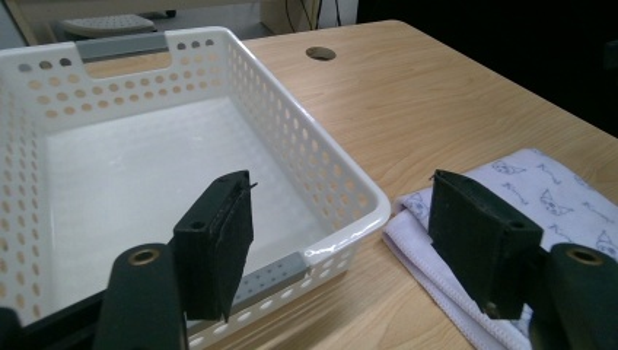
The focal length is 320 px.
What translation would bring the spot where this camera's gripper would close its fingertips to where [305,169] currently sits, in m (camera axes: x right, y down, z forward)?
(-0.013, -0.012, 0.153)

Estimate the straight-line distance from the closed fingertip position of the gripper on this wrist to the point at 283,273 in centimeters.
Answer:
5.9

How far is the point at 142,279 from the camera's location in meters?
0.06

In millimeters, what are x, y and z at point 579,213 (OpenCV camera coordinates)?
(240, 34, 279)

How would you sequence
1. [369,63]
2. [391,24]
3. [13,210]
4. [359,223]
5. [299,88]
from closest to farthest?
[359,223], [13,210], [299,88], [369,63], [391,24]

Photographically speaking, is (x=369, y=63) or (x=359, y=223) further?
(x=369, y=63)

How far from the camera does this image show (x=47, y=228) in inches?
9.40

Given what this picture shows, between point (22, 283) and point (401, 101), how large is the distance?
0.41m

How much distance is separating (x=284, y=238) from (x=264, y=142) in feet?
0.37

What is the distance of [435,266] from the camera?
0.793ft

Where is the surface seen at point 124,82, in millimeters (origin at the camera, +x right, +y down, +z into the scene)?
(-189, -95, 322)

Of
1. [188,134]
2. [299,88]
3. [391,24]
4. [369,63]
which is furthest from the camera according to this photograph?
[391,24]

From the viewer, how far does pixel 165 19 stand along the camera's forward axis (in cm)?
189.5

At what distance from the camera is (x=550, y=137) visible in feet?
1.32

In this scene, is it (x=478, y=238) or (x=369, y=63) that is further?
(x=369, y=63)

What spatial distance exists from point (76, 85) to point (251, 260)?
0.795ft

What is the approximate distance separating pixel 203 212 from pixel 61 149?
313 mm

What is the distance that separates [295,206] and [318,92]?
7.81 inches

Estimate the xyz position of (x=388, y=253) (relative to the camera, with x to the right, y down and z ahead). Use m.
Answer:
(0.065, 0.064, 0.260)

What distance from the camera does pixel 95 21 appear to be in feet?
5.05

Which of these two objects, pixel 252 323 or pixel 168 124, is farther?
pixel 168 124

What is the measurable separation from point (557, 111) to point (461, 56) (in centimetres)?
18.1

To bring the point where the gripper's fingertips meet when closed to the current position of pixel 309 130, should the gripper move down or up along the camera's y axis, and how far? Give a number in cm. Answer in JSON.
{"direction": "up", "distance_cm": 4.2}

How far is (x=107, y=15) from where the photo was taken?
1.15m

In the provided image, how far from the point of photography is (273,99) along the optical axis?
0.929 feet

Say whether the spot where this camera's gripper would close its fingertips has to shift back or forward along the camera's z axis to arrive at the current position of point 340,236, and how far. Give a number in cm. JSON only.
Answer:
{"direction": "forward", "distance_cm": 5.7}

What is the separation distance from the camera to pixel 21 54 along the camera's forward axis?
0.27m
